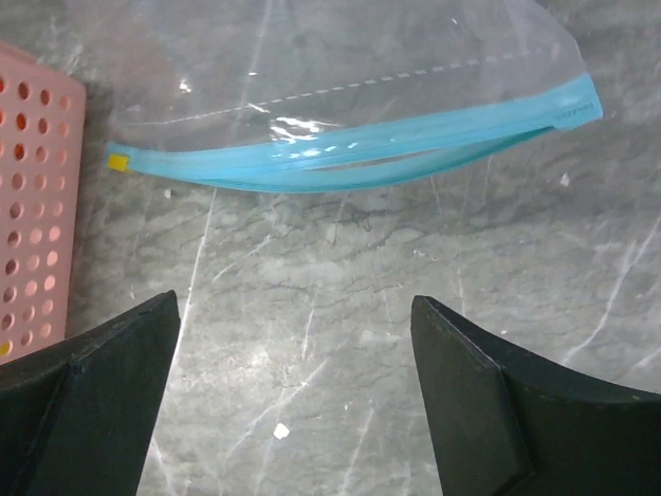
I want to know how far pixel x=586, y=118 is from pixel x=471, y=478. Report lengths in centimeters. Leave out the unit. 11.6
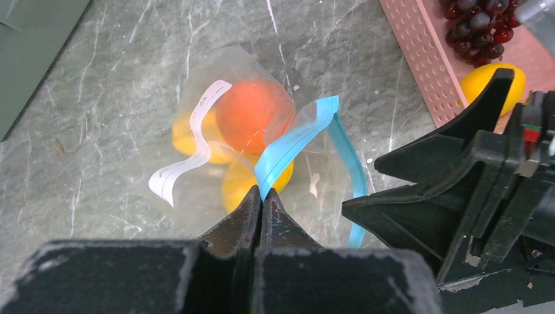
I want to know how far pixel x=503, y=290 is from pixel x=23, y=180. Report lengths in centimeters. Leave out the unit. 68.3
